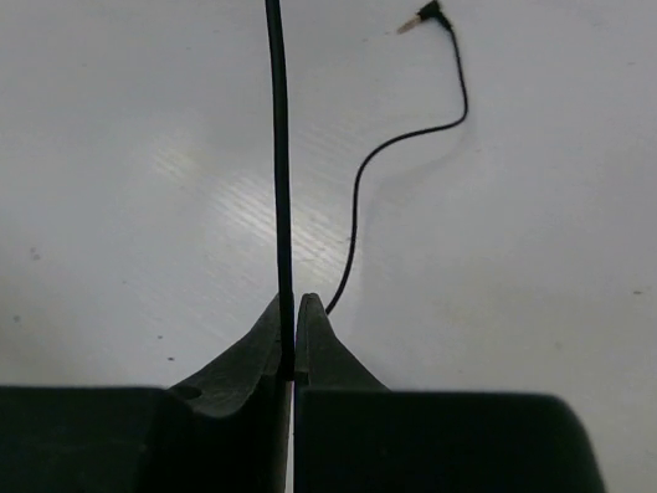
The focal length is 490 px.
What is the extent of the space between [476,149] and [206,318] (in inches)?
7.09

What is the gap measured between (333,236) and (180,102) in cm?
12.9

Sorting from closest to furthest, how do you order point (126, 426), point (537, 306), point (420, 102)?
point (126, 426), point (537, 306), point (420, 102)

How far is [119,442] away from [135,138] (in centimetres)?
29.9

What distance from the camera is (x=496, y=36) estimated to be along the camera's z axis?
11.29 inches

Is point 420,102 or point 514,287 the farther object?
point 420,102

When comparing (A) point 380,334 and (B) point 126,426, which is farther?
(A) point 380,334

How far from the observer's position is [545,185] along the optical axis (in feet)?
0.885

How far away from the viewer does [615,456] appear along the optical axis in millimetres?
244

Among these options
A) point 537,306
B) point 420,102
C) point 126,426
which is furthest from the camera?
point 420,102

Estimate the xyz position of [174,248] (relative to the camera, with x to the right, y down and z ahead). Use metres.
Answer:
(-0.091, 0.001, 0.284)

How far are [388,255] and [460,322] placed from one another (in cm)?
5.2

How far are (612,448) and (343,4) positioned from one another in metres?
0.289

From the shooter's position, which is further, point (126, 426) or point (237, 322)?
point (237, 322)

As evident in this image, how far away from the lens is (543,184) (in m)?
0.270

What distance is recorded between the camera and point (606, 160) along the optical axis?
10.58 inches

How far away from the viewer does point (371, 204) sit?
0.277 metres

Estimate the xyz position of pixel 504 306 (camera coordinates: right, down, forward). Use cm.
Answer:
(9.4, 3.2, 26.1)

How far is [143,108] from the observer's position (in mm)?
301

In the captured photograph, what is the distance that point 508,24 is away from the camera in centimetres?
28.7

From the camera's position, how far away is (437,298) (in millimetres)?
265

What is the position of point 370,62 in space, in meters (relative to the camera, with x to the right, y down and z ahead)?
(0.025, -0.110, 0.292)

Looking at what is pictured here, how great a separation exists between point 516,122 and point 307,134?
119 millimetres
